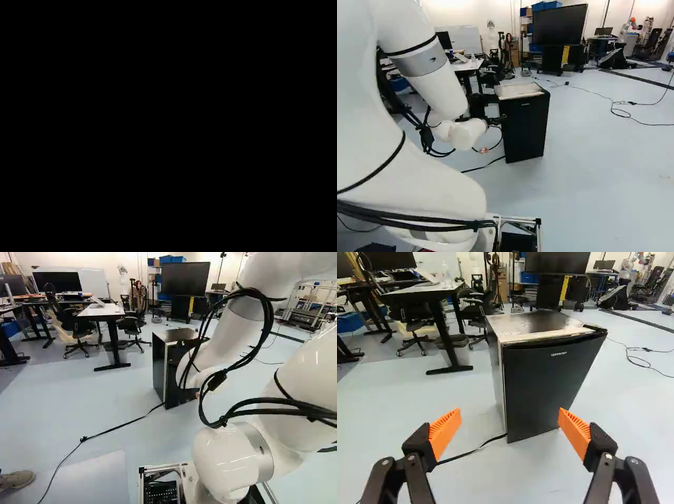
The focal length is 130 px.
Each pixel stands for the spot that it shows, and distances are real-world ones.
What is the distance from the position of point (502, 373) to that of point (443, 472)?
2.594ft

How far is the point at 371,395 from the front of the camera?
1.28m

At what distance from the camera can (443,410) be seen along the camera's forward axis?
45.84 inches

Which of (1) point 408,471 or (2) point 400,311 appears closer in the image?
(1) point 408,471

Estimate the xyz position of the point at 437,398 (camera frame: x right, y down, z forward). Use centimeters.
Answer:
(-74.6, 15.0, 127.3)

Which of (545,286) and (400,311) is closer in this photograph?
(400,311)

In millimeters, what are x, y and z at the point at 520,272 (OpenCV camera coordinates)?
(287, -3328, 3657)

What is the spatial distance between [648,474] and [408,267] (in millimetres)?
2588

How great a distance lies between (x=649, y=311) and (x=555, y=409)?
20.822 feet

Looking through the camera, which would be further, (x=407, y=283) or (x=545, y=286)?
(x=545, y=286)

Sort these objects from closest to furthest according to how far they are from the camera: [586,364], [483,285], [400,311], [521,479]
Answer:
[586,364] < [521,479] < [400,311] < [483,285]

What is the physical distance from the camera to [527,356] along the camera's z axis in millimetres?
481

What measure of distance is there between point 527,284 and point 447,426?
202.35 inches

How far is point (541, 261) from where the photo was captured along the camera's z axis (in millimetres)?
2978

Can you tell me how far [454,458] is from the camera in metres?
0.87

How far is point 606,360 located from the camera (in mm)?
1893

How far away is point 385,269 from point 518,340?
225.6cm

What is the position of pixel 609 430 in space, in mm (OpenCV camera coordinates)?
(830, 390, 1042)

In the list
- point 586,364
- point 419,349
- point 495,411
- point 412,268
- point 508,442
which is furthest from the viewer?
point 419,349

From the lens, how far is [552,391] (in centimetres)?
67.2

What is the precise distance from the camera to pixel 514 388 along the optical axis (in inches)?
22.74

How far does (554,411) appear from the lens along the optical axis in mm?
828

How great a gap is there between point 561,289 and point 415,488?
453.5cm
